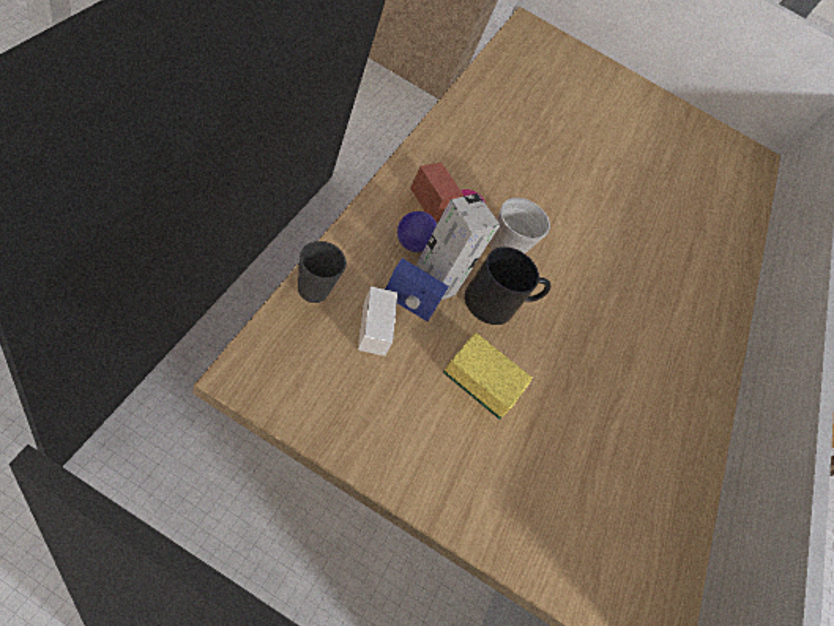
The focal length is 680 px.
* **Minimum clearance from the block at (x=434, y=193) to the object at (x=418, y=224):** 1.4 inches
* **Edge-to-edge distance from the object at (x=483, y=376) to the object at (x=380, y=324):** 3.5 inches
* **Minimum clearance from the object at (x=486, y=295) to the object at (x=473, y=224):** 0.6 inches
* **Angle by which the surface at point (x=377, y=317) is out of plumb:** 90°
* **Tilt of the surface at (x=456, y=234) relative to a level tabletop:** 90°
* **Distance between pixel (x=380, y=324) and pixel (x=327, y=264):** 4.8 inches
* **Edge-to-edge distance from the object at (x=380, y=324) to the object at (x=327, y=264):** 1.9 inches
